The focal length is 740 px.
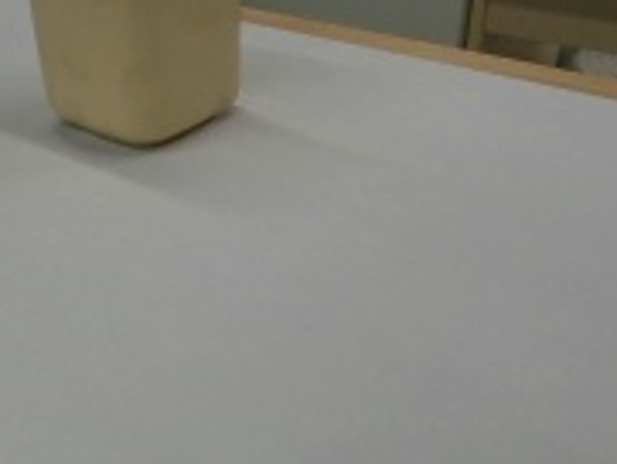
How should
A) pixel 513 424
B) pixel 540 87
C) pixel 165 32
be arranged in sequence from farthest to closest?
1. pixel 540 87
2. pixel 165 32
3. pixel 513 424

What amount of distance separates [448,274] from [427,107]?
159mm

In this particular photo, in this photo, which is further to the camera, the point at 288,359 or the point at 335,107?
the point at 335,107

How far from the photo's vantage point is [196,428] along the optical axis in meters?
0.203

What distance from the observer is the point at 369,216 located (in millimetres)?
306

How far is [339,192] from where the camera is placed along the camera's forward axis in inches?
12.71

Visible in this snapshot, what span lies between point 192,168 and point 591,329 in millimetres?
182

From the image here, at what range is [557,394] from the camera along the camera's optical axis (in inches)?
8.66

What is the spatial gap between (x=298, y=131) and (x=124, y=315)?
0.541 ft

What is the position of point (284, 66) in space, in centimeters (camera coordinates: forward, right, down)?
(46.4, -1.6, -10.2)

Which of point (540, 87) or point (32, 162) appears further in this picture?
point (540, 87)

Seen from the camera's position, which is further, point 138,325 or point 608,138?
point 608,138

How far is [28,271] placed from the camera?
266 millimetres

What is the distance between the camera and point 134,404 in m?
0.210

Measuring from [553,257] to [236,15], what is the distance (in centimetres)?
19.0

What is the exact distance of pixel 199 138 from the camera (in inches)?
14.51

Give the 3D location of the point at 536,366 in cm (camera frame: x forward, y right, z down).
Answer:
(23.0, 6.9, 4.1)

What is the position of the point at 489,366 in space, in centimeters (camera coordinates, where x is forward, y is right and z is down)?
(23.0, 5.4, 4.1)

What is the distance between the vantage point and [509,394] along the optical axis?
0.219 metres

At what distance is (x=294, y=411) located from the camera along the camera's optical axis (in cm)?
21.0

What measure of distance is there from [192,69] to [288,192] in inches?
3.18

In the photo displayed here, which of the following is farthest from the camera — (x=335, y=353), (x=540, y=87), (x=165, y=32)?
(x=540, y=87)

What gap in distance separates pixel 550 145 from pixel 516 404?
187 millimetres
